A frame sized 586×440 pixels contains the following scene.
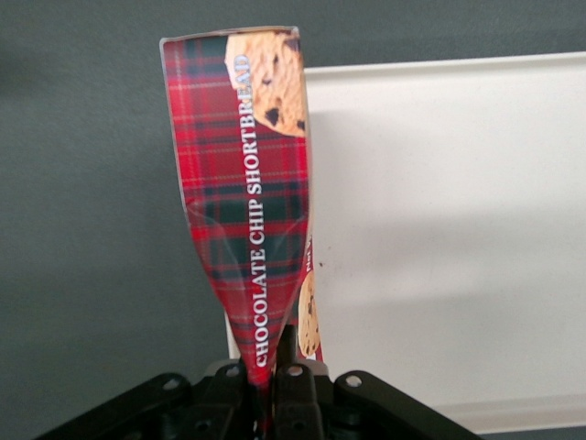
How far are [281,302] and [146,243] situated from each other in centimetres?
17.4

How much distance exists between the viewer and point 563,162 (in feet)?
0.83

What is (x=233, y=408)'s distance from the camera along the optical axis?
0.09 meters

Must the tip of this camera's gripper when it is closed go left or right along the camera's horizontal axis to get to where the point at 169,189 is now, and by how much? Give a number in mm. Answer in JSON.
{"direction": "left", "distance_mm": 74}

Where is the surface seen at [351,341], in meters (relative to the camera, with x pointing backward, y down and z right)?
(-0.263, 0.086, 0.041)

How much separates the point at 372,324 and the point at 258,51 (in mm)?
217

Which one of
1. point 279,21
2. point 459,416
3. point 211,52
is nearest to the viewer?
point 211,52

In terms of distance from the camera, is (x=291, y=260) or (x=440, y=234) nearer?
(x=291, y=260)

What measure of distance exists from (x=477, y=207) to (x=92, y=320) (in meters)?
0.29

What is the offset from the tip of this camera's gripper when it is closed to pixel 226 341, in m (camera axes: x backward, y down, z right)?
(-0.099, 0.034, -0.039)

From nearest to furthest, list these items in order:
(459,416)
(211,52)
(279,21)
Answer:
(211,52) → (279,21) → (459,416)

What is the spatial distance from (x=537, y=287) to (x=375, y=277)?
126mm

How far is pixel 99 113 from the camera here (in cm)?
23.3

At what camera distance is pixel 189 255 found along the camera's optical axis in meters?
0.25

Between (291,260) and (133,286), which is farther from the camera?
(133,286)

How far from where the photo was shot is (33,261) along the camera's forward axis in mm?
247

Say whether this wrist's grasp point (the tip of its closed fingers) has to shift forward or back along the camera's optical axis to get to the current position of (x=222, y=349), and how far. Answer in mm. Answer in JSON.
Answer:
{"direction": "forward", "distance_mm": 99}

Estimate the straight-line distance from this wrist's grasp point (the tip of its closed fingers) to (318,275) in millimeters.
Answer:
95

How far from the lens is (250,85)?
93 millimetres

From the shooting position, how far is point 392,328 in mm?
264

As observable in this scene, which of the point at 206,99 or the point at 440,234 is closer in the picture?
the point at 206,99

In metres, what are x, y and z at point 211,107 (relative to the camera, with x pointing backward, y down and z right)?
(-0.094, -0.031, -0.022)

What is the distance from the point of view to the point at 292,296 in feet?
0.35

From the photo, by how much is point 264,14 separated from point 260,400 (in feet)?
0.73

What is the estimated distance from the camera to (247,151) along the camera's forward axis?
0.10 metres

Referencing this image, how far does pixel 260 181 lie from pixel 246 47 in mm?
35

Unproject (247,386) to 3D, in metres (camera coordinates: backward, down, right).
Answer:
(-0.111, 0.051, -0.015)
